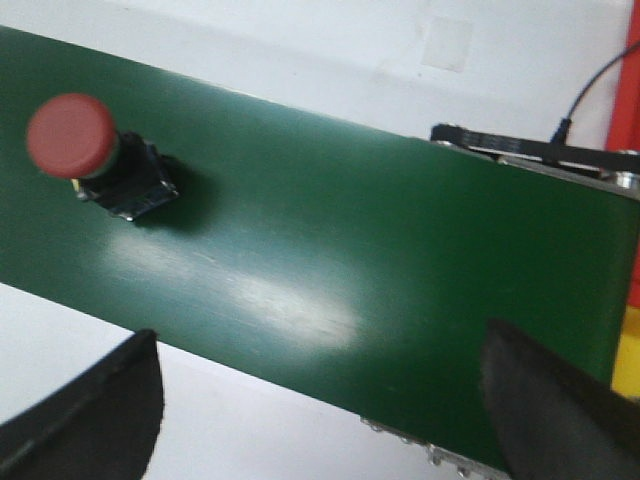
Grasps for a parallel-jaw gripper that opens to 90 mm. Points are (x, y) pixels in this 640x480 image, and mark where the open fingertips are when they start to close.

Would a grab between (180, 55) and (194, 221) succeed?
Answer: No

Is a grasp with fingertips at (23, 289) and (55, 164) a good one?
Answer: No

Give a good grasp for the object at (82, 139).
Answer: [[64, 212], [146, 110]]

